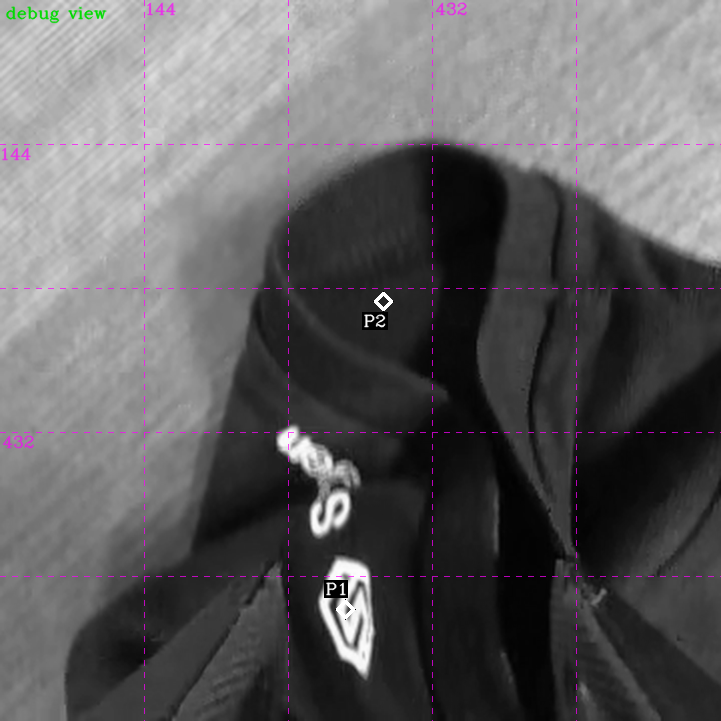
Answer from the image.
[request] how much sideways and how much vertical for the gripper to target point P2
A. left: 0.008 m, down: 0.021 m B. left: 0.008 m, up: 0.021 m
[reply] B
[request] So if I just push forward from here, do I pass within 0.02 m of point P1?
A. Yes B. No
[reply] B
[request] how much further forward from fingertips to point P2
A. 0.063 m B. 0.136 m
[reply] A
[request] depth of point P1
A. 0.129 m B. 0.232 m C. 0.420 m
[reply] A
